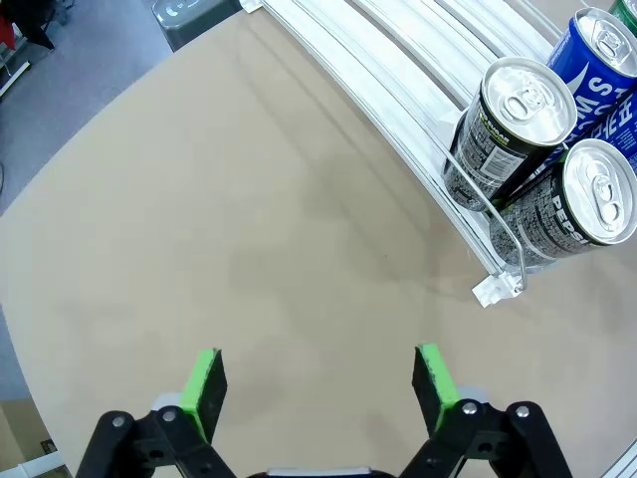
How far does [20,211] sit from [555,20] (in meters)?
0.652

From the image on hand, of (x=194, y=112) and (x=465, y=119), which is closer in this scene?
(x=465, y=119)

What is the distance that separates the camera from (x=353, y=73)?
285mm

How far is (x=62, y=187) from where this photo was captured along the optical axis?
312 mm

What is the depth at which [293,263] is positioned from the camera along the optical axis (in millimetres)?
268

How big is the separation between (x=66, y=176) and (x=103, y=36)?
6.265 feet

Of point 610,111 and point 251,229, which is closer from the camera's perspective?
point 610,111

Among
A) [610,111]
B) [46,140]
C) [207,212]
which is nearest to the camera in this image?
[610,111]

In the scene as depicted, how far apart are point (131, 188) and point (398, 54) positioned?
0.891ft

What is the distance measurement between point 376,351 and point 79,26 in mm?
2539

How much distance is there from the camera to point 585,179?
0.131 metres

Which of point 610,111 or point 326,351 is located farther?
point 326,351

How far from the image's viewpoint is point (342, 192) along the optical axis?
0.273m

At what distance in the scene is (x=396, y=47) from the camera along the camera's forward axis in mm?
287

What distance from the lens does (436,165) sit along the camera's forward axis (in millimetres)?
260

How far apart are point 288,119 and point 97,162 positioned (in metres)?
0.203

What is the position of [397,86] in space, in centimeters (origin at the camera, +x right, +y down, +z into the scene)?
(6.6, -13.1, 27.8)

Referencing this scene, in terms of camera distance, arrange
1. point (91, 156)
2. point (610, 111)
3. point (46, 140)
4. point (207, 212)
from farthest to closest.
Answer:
point (46, 140) > point (91, 156) > point (207, 212) > point (610, 111)

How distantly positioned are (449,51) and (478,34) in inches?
1.71

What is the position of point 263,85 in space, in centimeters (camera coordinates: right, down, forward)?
(-5.1, -14.1, 30.0)

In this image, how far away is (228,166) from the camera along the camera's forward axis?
289mm

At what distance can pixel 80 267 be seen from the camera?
0.960 feet

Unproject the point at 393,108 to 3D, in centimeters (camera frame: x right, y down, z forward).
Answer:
(6.0, -10.9, 27.5)
